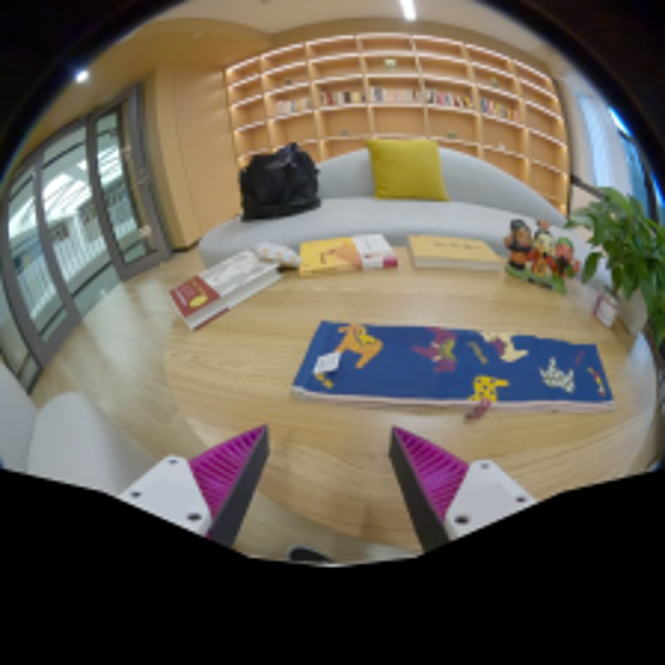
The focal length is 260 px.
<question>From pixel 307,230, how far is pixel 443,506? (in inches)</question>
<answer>37.6 in.</answer>
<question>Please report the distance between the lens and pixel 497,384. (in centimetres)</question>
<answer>27.0 cm.</answer>
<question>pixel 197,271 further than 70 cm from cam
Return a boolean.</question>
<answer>True</answer>
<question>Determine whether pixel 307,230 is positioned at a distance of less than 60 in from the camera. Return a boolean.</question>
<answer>True</answer>
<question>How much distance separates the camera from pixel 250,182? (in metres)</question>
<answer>0.941 m.</answer>
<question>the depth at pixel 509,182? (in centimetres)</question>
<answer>106.3 cm.</answer>
